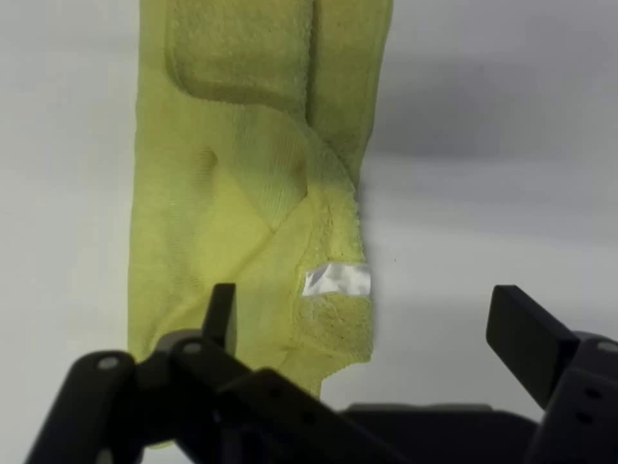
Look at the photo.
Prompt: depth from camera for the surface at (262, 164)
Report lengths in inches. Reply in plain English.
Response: Measured from the camera, the surface at (262, 164) is 10.2 inches away.

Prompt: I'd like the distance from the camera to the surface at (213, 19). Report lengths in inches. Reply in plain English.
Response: The surface at (213, 19) has a depth from the camera of 9.8 inches.

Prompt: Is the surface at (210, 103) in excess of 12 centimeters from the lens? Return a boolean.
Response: True

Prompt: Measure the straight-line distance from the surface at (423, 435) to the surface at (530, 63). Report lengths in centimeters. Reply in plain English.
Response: Taking depth into account, the surface at (423, 435) and the surface at (530, 63) are 23.0 centimeters apart.

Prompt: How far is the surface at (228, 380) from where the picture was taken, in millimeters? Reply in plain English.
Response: The camera sees the surface at (228, 380) at a depth of 99 millimeters.

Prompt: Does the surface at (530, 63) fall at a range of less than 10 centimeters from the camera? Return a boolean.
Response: False

